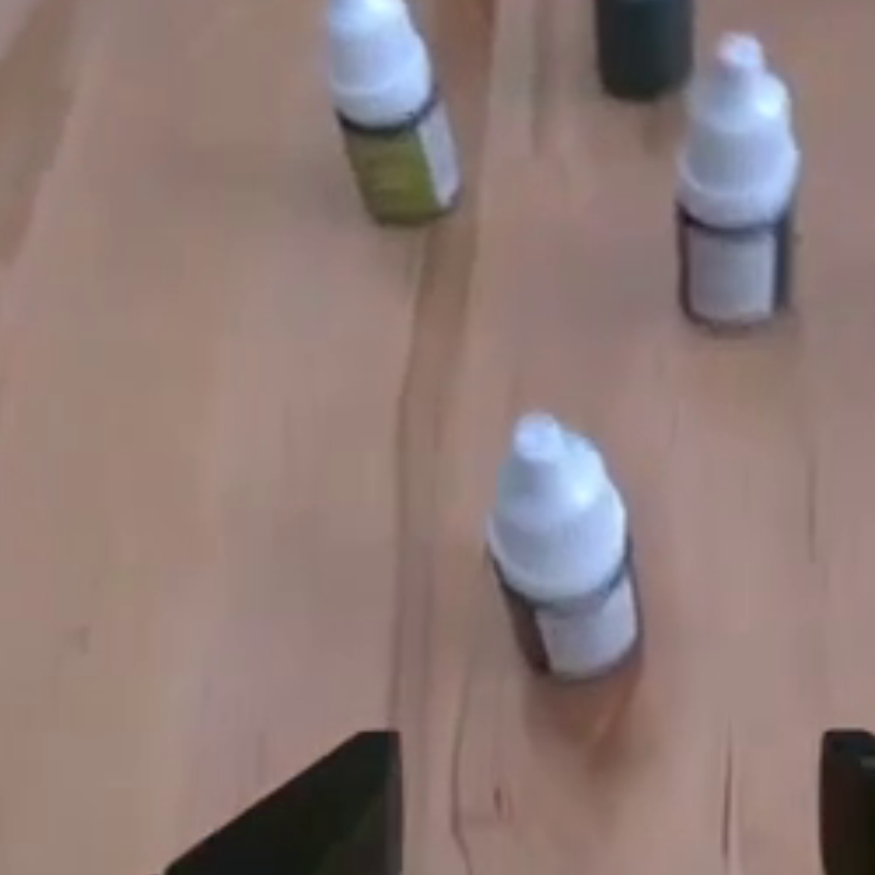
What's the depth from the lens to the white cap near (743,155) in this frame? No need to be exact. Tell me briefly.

Estimated at 16 centimeters.

